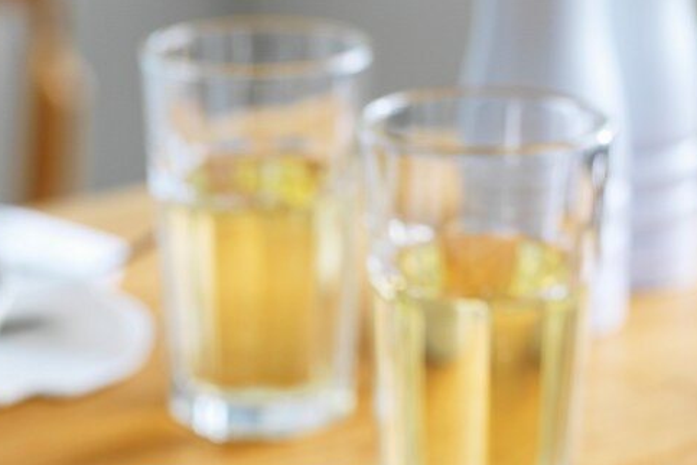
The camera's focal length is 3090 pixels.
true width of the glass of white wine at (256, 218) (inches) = 2.4
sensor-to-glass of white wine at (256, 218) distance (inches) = 37.9
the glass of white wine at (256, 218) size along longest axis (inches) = 5.1
